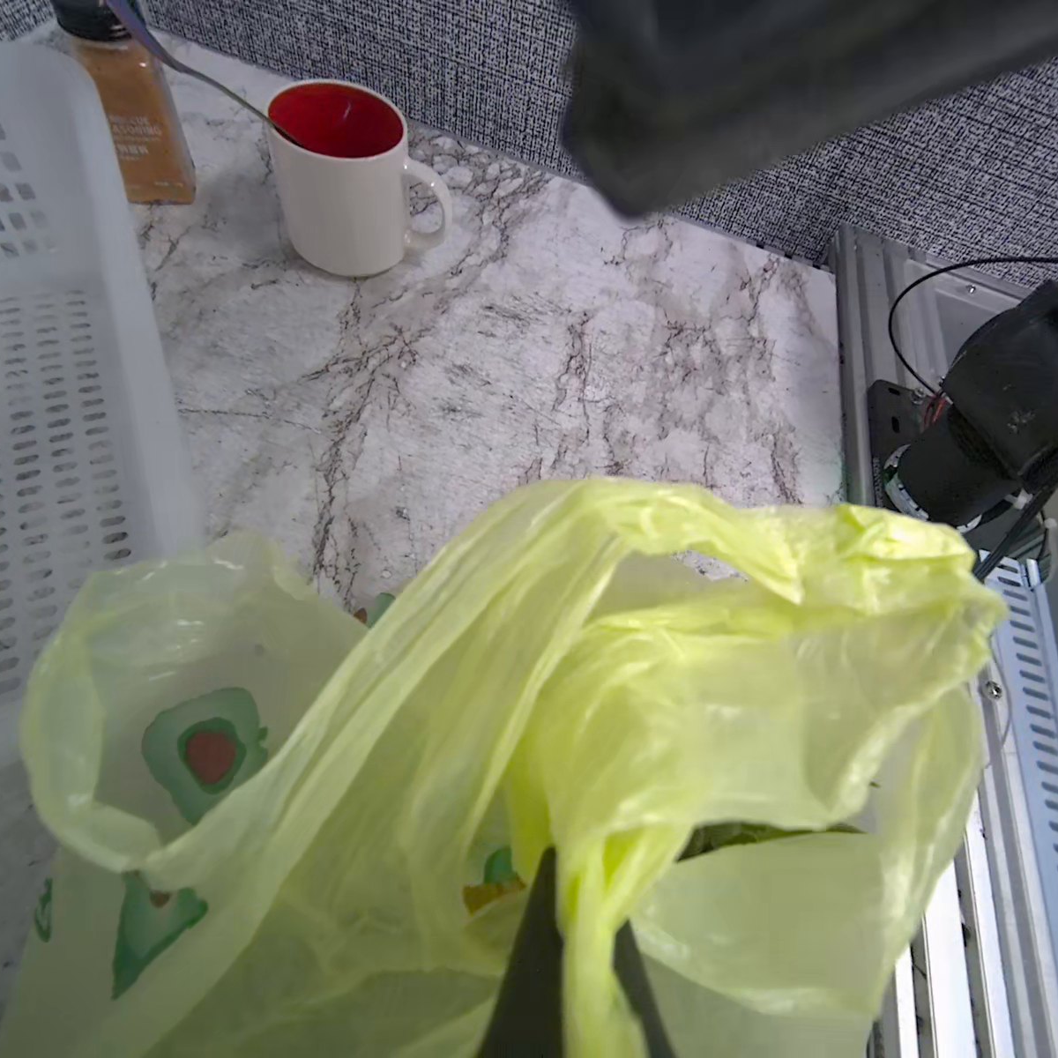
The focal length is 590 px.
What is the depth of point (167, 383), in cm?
22.4
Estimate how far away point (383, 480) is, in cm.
33.8
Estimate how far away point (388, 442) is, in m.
0.35
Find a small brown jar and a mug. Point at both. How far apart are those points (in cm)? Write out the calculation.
Small brown jar: pixel (152, 156), depth ≈ 37.5 cm
Mug: pixel (341, 174), depth ≈ 35.2 cm
Offset in the image plane ≈ 13.1 cm
Depth offset = 37.5 − 35.2 = 2.3 cm
Straight-line distance = √(offset in the image plane² + depth offset²) = √(13.1² + 2.3²) = 13.3 cm
